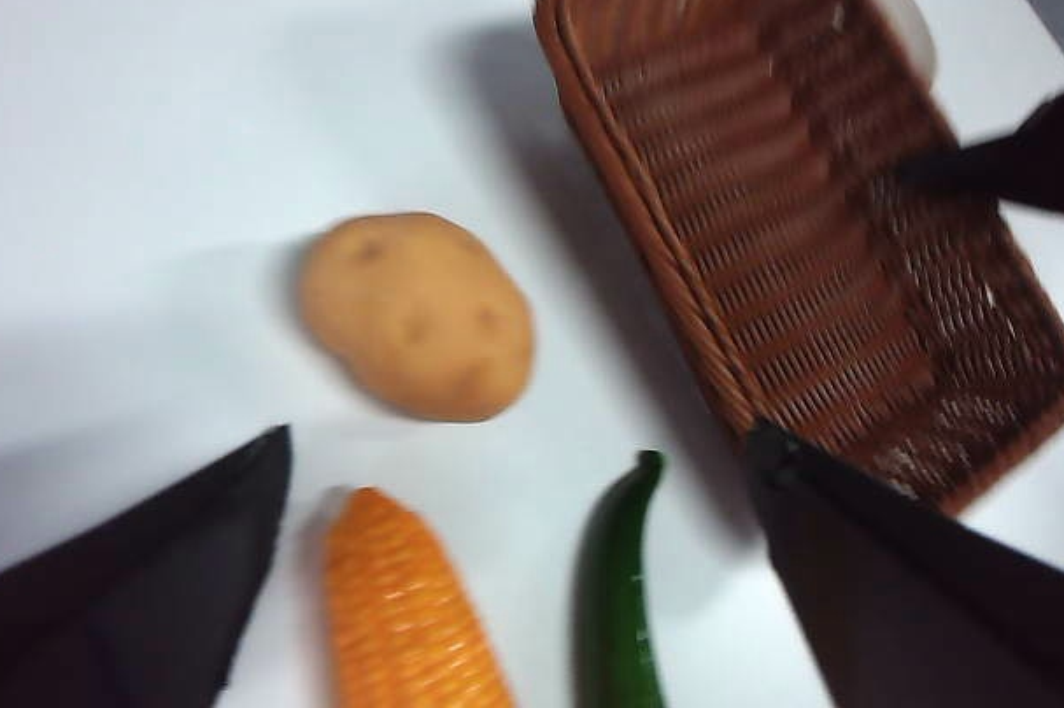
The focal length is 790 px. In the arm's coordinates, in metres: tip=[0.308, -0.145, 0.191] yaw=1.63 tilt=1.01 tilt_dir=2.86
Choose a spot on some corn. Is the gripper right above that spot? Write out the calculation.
Corn: pixel (407, 612)
Going straight down, the gripper lands at: (280, 625)
Error right in the image ≈ 0.025 m
Error up in the image ≈ -0.003 m
Image right, in the arm's axes = (cos(yaw), sin(yaw)) = (cos(1.63), sin(1.63)) = (-0.059, 0.998)
Image up, in the arm's axes = (-sin(yaw), cos(yaw)) = (-0.998, -0.059)
Move = error right × image right + error up × image up = 0.025 × (-0.059, 0.998) + (-0.003) × (-0.998, -0.059) = (0.002, 0.025) m
Goal = tip + move = (0.308, -0.145) + (0.002, 0.025) = (0.310, -0.120) m
Length of the move = √(0.002² + 0.025²) = 0.025 m
Lined up (within 0.02 m)? 0.025 ≥ 0.02, so no
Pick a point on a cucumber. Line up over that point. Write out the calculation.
Cucumber: pixel (617, 605)
Going straight down, the gripper lands at: (280, 625)
Error right in the image ≈ 0.111 m
Error up in the image ≈ 0.009 m
Image right, in the arm's axes = (cos(yaw), sin(yaw)) = (cos(1.63), sin(1.63)) = (-0.059, 0.998)
Image up, in the arm's axes = (-sin(yaw), cos(yaw)) = (-0.998, -0.059)
Move = error right × image right + error up × image up = 0.111 × (-0.059, 0.998) + 0.009 × (-0.998, -0.059) = (-0.016, 0.110) m
Goal = tip + move = (0.308, -0.145) + (-0.016, 0.110) = (0.292, -0.035) m
Length of the move = √((-0.016)² + 0.110²) = 0.111 m
Lined up before moving (within 0.02 m)? 0.111 ≥ 0.02, so no
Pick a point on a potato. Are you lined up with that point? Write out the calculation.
Potato: pixel (418, 316)
Going straight down, the gripper lands at: (280, 625)
Error right in the image ≈ 0.017 m
Error up in the image ≈ 0.086 m
Image right, in the arm's axes = (cos(yaw), sin(yaw)) = (cos(1.63), sin(1.63)) = (-0.059, 0.998)
Image up, in the arm's axes = (-sin(yaw), cos(yaw)) = (-0.998, -0.059)
Move = error right × image right + error up × image up = 0.017 × (-0.059, 0.998) + 0.086 × (-0.998, -0.059) = (-0.087, 0.012) m
Goal = tip + move = (0.308, -0.145) + (-0.087, 0.012) = (0.221, -0.133) m
Length of the move = √((-0.087)² + 0.012²) = 0.088 m
Lined up (within 0.02 m)? 0.088 ≥ 0.02, so no
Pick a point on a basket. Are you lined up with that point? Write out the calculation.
Basket: pixel (807, 202)
Going straight down, the gripper lands at: (280, 625)
Error right in the image ≈ 0.228 m
Error up in the image ≈ 0.214 m
Image right, in the arm's axes = (cos(yaw), sin(yaw)) = (cos(1.63), sin(1.63)) = (-0.059, 0.998)
Image up, in the arm's axes = (-sin(yaw), cos(yaw)) = (-0.998, -0.059)
Move = error right × image right + error up × image up = 0.228 × (-0.059, 0.998) + 0.214 × (-0.998, -0.059) = (-0.227, 0.215) m
Goal = tip + move = (0.308, -0.145) + (-0.227, 0.215) = (0.081, 0.070) m
Length of the move = √((-0.227)² + 0.215²) = 0.313 m
Lined up (within 0.02 m)? 0.313 ≥ 0.02, so no
